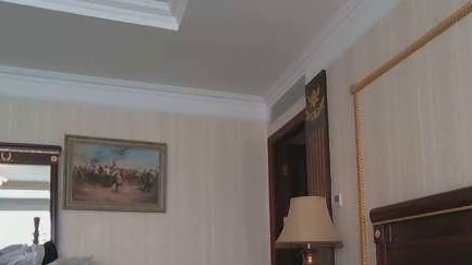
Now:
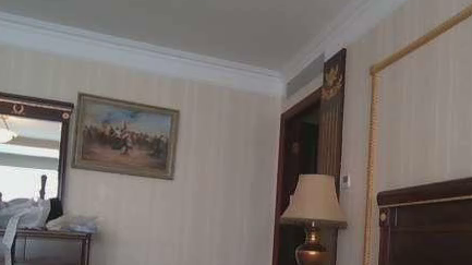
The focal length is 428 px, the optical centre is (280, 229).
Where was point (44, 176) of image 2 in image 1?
[37, 218]
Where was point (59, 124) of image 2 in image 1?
[48, 168]
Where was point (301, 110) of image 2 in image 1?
[287, 133]
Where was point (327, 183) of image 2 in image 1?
[319, 204]
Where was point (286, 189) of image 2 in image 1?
[279, 213]
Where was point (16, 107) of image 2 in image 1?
[4, 154]
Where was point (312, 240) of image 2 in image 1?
[309, 262]
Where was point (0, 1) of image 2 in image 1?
out of view
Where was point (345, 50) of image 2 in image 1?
[324, 72]
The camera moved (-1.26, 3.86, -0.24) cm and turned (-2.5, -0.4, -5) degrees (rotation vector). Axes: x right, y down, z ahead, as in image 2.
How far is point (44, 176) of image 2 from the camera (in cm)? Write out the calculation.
In image 1: (37, 218)
Lens distortion: small
With the camera's turn undone = (37, 218) rotated by (2.5, 0.4, 5) degrees = (43, 178)
Shift in y = 178 - 176 = 2 px, too small to triangulate
Depth by eye ~ 330.1 cm
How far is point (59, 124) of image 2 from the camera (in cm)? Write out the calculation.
In image 1: (48, 168)
Lens distortion: small
With the camera's turn undone = (48, 168) rotated by (2.5, 0.4, 5) degrees = (57, 129)
Shift in y = 129 - 124 = 5 px, too small to triangulate
Depth by eye ~ 334.6 cm
